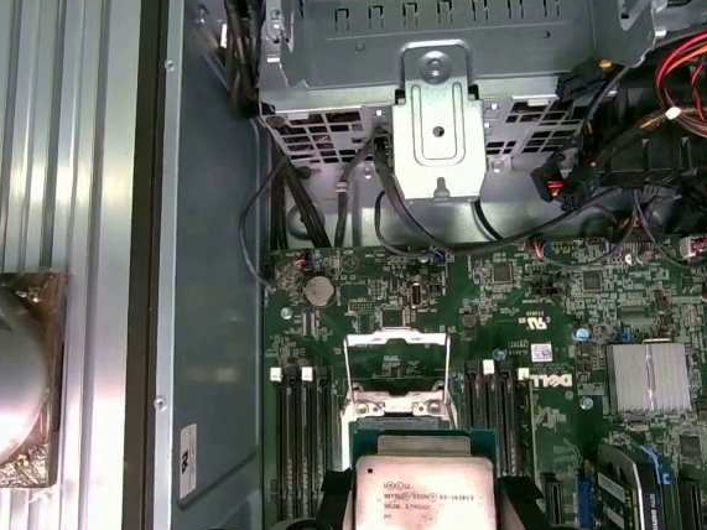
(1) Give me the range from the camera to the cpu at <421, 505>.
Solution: 139mm
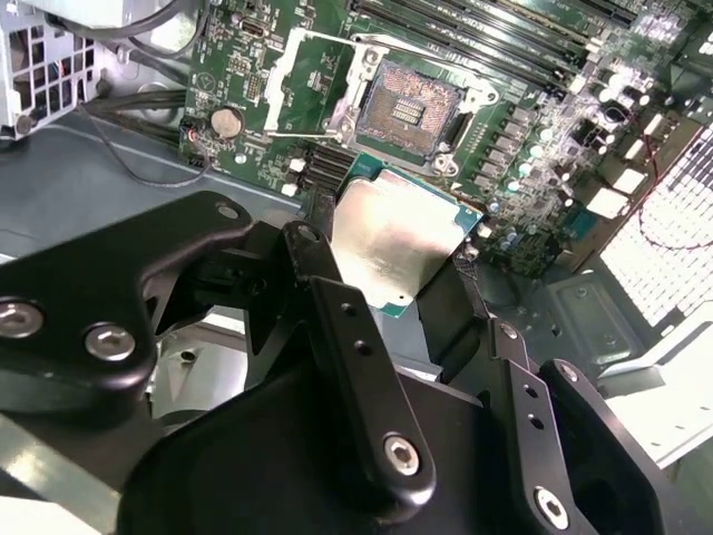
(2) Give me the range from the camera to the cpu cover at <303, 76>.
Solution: 285mm
